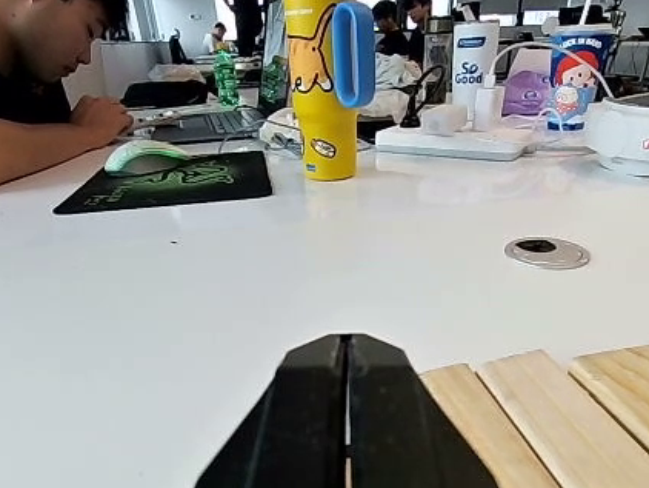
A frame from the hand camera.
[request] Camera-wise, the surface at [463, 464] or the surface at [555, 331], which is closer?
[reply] The surface at [463, 464].
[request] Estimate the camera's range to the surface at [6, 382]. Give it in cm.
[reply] ~24.1 centimeters.
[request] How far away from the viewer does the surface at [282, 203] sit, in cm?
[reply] ~52.3 centimeters.
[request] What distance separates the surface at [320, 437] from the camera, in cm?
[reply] ~6.5 centimeters.
